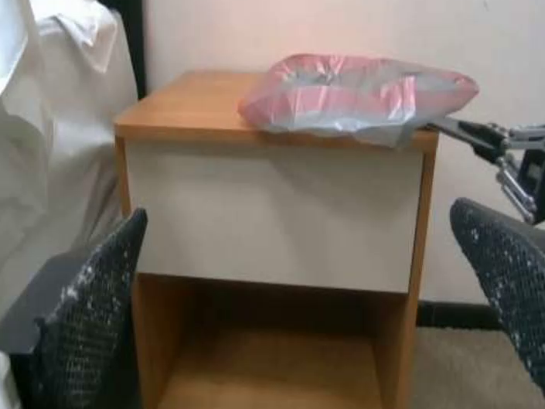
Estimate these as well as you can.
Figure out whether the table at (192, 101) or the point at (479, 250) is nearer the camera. point at (479, 250)
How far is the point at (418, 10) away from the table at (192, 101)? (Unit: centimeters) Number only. 45.4
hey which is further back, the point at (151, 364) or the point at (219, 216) point at (151, 364)
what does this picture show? a small wooden cabinet with a pale drawer front and an open shelf below stands against a light wall, with a crinkly red and silver package on top and dark gripper fingers at both sides of the view.
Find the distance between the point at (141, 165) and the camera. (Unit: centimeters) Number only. 49.4
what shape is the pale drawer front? a wide rectangle
